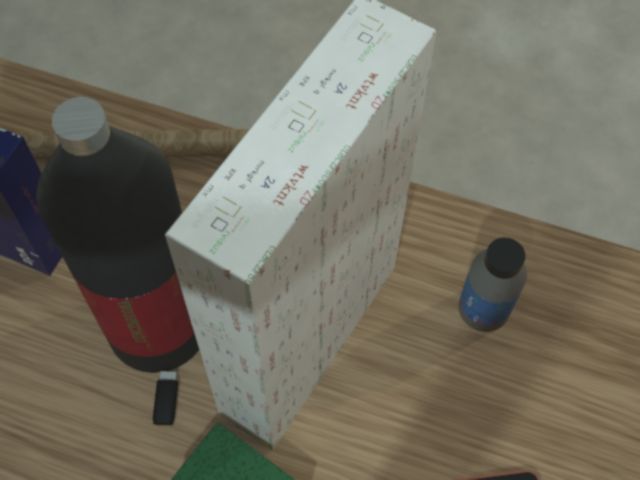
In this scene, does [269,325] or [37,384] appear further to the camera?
[37,384]

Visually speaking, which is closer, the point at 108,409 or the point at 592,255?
the point at 108,409

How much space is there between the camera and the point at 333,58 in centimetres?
54.1

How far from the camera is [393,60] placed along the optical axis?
541mm

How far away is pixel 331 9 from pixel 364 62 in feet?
4.34

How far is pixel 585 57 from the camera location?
177.0cm

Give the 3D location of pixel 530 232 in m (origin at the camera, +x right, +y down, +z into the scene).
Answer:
(0.192, -0.007, 0.858)

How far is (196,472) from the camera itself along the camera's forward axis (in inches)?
28.40

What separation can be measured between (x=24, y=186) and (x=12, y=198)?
15 millimetres

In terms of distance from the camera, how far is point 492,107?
1716 millimetres

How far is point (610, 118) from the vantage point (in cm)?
170.7

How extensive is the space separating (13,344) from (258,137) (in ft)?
1.30

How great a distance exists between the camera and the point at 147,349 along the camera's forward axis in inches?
29.34

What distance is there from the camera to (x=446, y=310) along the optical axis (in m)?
0.82

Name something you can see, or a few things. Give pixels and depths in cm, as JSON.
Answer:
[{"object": "plug", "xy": [165, 399], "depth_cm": 77.5}, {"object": "bottle", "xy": [118, 235], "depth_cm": 58.5}]

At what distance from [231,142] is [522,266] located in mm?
295

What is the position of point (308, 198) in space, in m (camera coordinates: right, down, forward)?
(-0.006, -0.022, 0.499)

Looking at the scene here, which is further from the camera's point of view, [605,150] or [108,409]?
[605,150]
